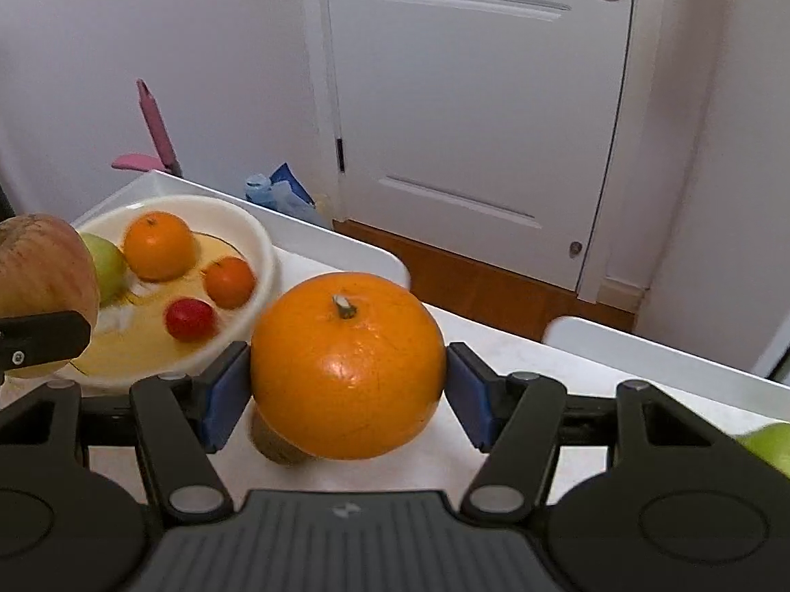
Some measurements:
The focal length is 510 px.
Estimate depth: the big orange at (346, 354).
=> 11.9 cm
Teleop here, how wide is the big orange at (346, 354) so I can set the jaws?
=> 5.0 cm
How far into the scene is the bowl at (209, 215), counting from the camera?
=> 42.5 cm
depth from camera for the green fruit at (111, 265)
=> 35.8 cm
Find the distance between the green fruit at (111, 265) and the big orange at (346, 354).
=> 29.7 cm
